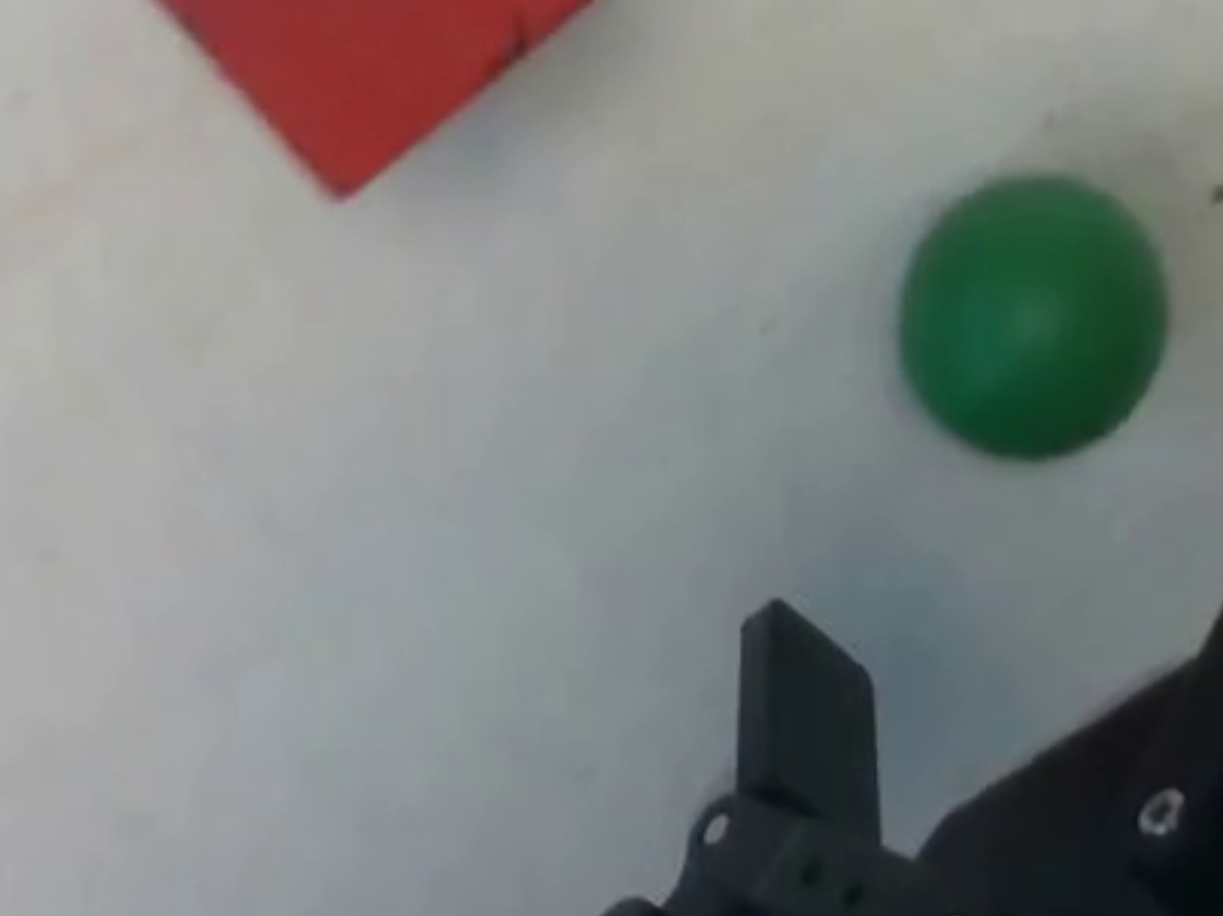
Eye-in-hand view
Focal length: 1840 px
Planning a pinch grasp on the green ball at pixel x=1030, y=313: how wide is it? A rough figure will do.
=> 4 cm
From the green ball at pixel x=1030, y=313, how far is the red cube at pixel x=368, y=28? A rough figure will do.
=> 10 cm
Depth estimate for the green ball at pixel x=1030, y=313, please. A rough figure will do.
=> 28 cm
